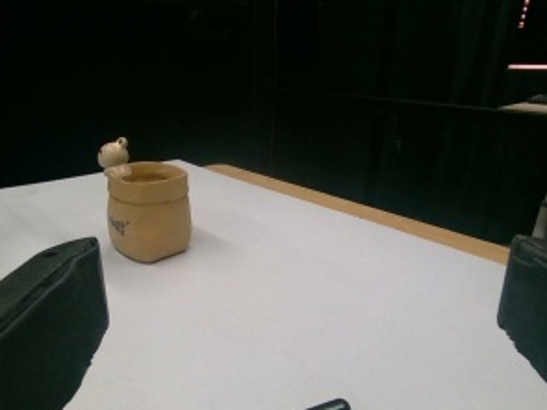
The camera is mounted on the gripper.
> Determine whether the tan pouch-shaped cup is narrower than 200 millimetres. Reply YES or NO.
YES
